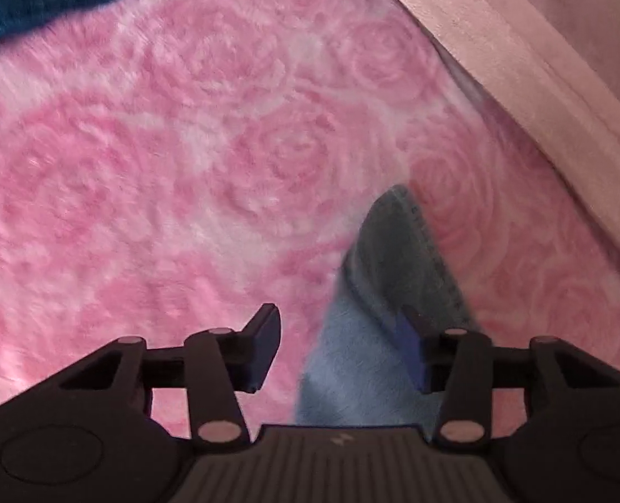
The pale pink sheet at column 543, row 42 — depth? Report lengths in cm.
Around 27.6 cm.
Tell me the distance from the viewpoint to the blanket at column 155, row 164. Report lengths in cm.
Around 24.3 cm.
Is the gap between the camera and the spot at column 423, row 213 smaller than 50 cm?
Yes.
